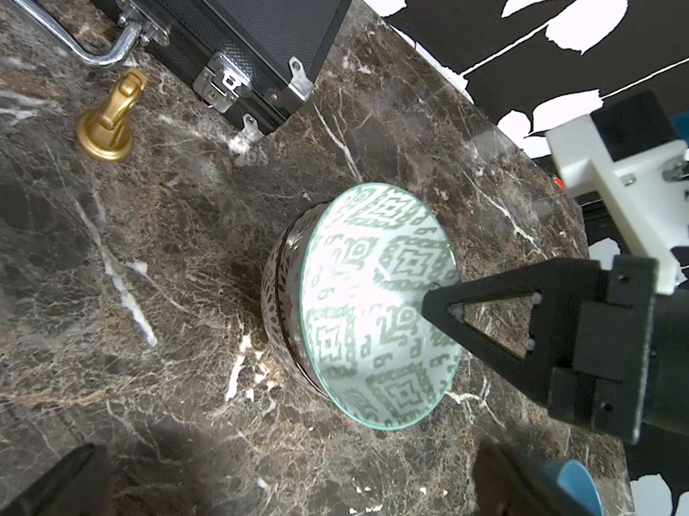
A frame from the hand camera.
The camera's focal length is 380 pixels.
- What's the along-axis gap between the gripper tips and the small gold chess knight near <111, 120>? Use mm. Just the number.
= 126
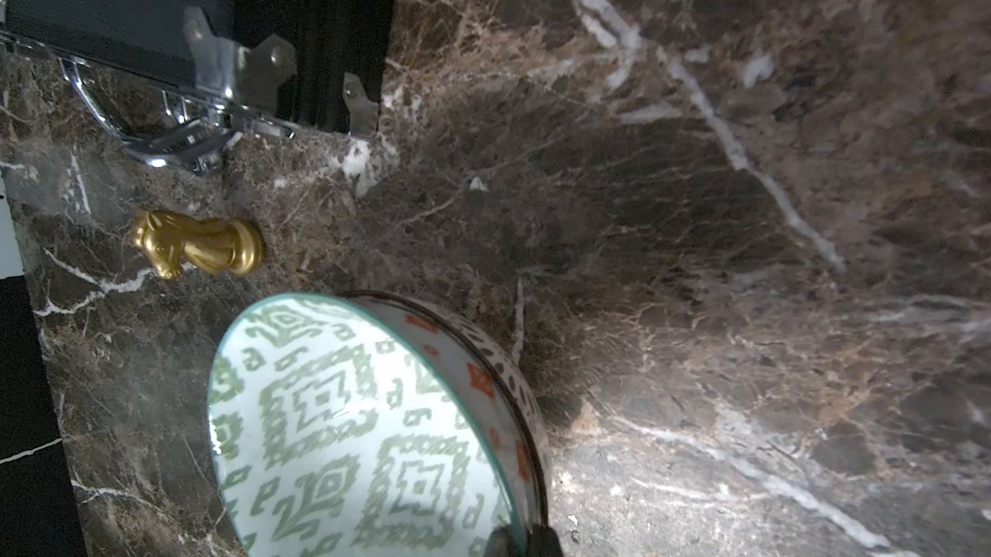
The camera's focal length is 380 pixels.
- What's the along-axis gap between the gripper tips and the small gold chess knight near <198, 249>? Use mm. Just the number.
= 121
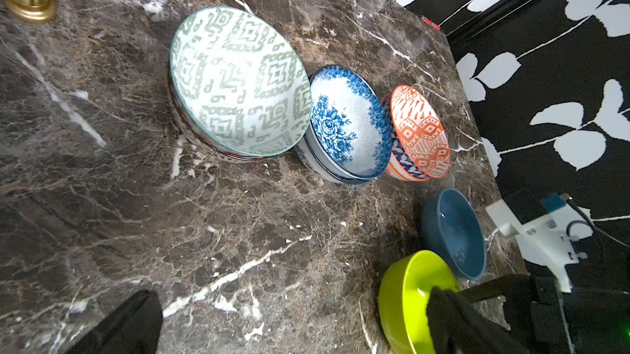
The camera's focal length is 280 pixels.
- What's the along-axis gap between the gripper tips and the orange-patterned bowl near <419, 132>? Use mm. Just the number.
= 276
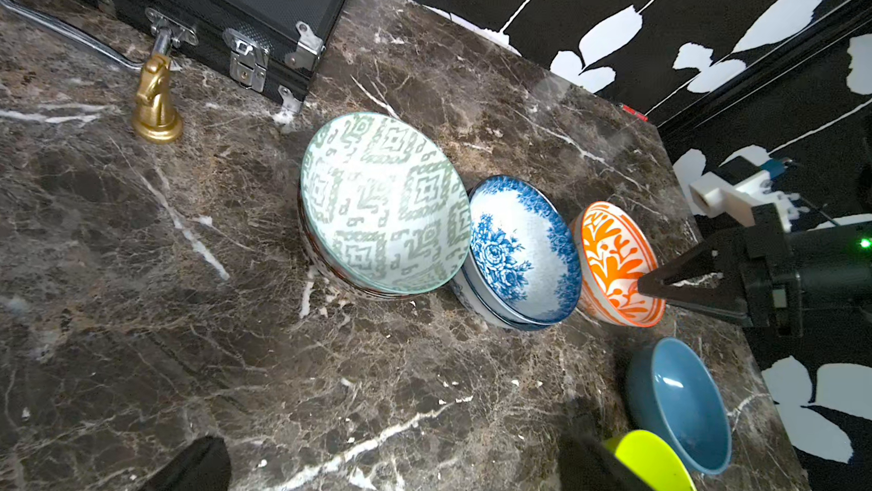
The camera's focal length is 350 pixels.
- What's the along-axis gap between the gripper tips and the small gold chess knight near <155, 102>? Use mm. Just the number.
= 171
